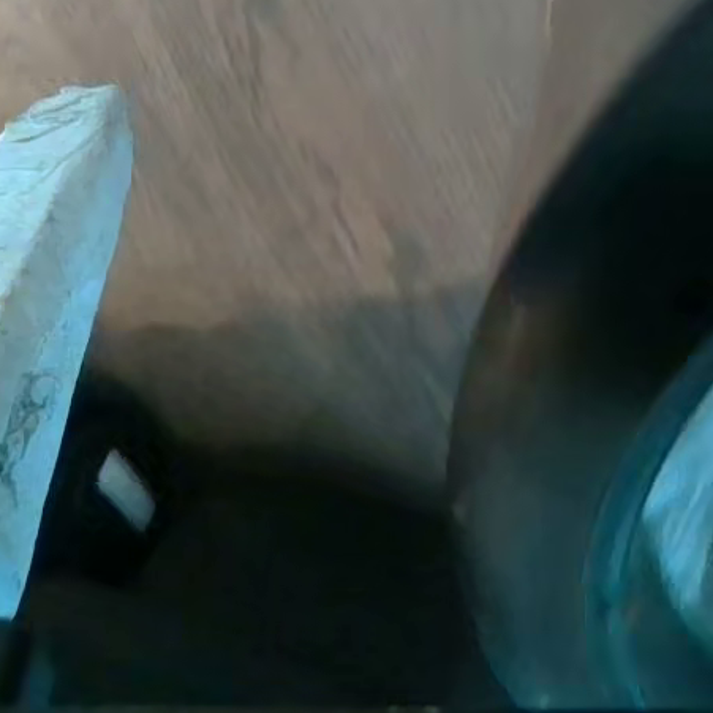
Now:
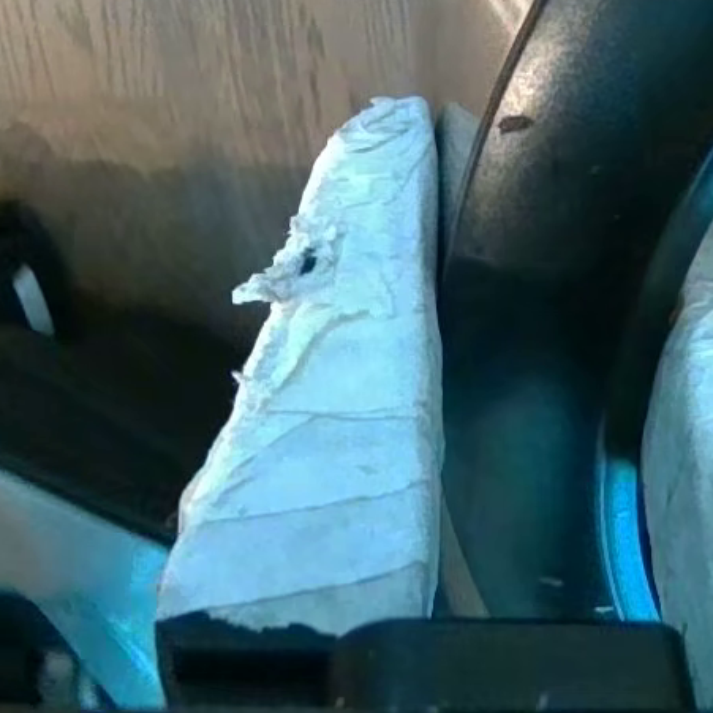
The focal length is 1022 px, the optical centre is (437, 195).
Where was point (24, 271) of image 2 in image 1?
[112, 456]
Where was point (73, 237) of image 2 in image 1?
[158, 396]
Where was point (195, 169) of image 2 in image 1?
[250, 318]
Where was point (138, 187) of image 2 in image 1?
[201, 343]
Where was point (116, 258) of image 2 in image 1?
[205, 409]
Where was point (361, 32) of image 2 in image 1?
[374, 155]
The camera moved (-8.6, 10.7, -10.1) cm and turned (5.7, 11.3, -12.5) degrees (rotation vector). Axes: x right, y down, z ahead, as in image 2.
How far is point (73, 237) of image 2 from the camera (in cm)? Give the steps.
In image 1: (158, 396)
Lens distortion: small
Without the rotation = (158, 396) rotated by (-5.7, -11.3, 12.5) degrees = (-137, 429)
Parallax in x = -137 − 73 = -210 px
Pixels from centre = -137 − 437 = -574 px
Depth = (focal length × move right − pixels from centre × move ahead) ÷ parallax = (1022 × (-8.6) − (-574) × (-10.1)) ÷ (-210) = (-8789.2 − 5797.4) ÷ (-210) = -14586.6 ÷ (-210) = 69.5 cm
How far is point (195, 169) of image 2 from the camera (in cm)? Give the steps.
In image 1: (250, 318)
Lens distortion: small
Without the rotation = (250, 318) rotated by (-5.7, -11.3, 12.5) degrees = (-9, 363)
Parallax in x = -9 − 195 = -204 px
Pixels from centre = -9 − 437 = -446 px
Depth = (focal length × move right − pixels from centre × move ahead) ÷ parallax = (1022 × (-8.6) − (-446) × (-10.1)) ÷ (-204) = (-8789.2 − 4504.6) ÷ (-204) = -13293.8 ÷ (-204) = 65.2 cm
